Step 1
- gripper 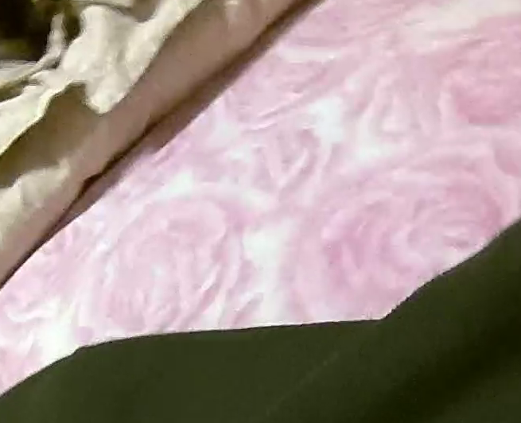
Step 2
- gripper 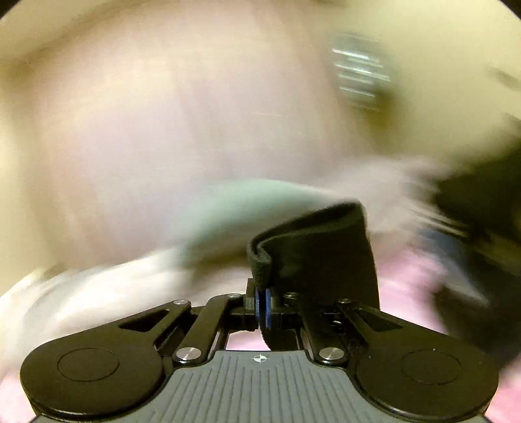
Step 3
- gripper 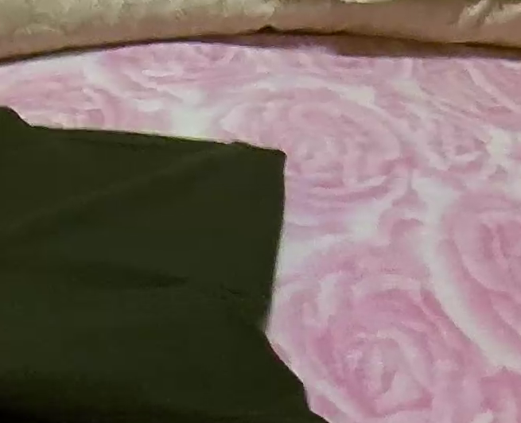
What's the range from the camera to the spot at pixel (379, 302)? Somewhere near 25.8 centimetres.
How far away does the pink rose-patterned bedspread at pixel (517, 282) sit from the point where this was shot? I'd say 27.6 centimetres.
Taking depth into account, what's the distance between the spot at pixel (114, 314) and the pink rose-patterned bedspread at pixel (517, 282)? 19.3 centimetres or so.
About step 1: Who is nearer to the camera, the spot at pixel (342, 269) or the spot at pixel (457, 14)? The spot at pixel (342, 269) sits closer.
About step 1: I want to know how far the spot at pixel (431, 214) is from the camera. It's 17.1 centimetres away.
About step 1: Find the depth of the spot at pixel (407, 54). I'd estimate 22.0 centimetres.
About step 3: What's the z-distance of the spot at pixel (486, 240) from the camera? Maybe 29.6 centimetres.
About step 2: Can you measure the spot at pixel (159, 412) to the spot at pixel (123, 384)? Best guess: 1.3 centimetres.
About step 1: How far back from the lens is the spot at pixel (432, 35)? Roughly 22.0 centimetres.
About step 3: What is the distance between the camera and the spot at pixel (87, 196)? Approximately 28.7 centimetres.
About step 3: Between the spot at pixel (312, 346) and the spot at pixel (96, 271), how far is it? Around 9.8 centimetres, point to point.
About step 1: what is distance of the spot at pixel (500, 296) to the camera I'd say 11.4 centimetres.
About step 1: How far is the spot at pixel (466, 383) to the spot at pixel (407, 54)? I'd say 14.5 centimetres.
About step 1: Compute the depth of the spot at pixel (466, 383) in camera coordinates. It's 11.2 centimetres away.
